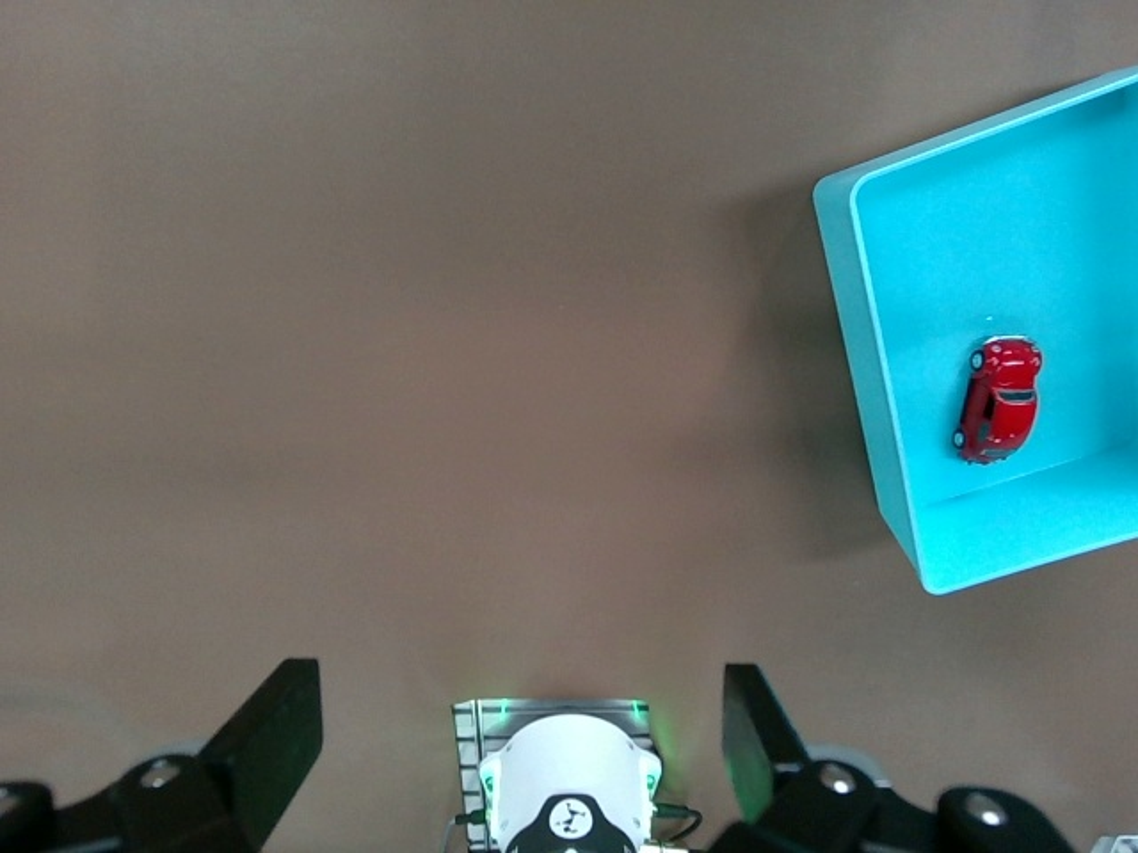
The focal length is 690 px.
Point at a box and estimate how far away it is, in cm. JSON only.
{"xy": [872, 391], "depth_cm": 49.6}
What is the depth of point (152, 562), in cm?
62.2
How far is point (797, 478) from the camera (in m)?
0.60
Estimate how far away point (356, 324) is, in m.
0.54
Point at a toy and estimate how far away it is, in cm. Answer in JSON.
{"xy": [996, 398], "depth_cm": 53.5}
